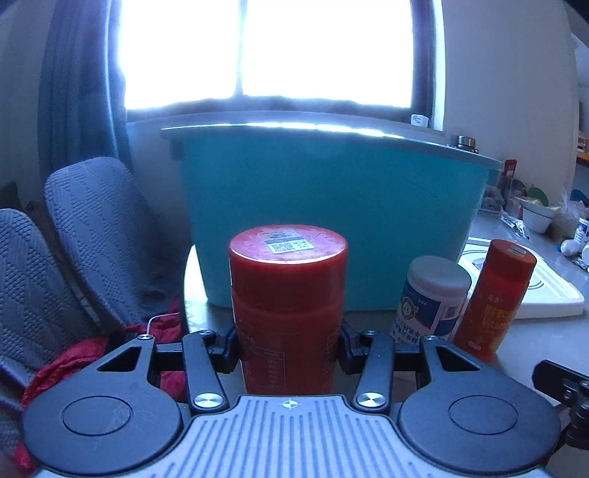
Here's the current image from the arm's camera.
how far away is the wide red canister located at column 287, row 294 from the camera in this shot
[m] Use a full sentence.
Relative to the camera, the wide red canister located at column 287, row 294 sits at a depth of 0.089 metres.
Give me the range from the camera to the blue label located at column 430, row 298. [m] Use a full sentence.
Along the camera's viewing axis, the blue label located at column 430, row 298 is 0.157 metres out.
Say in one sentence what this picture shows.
A gripper has its two fingers on either side of a red canister on a table, in front of a big teal bin and a bright window.
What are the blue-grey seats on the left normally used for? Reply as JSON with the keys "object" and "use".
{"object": "chair", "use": "sitting on"}
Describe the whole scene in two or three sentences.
A black gripper reaches towards a red canister on a table, with a large teal bin standing behind it. A white-capped container and another reddish canister are to the right, near a white tray and some clutter. Blue-grey chairs are on the left, and a bright window with a blue curtain is in the background.
